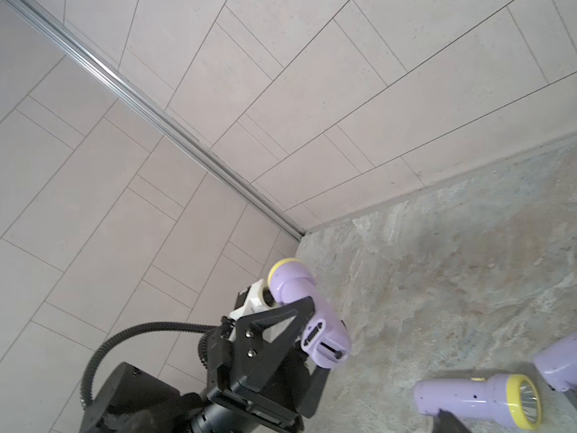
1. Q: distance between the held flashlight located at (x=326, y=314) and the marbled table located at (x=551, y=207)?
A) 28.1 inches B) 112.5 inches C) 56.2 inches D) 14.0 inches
D
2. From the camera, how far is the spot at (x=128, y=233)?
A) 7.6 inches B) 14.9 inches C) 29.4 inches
C
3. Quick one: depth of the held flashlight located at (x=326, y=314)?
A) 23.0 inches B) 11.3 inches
B
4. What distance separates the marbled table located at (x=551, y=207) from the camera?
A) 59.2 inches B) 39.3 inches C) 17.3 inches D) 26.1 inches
C
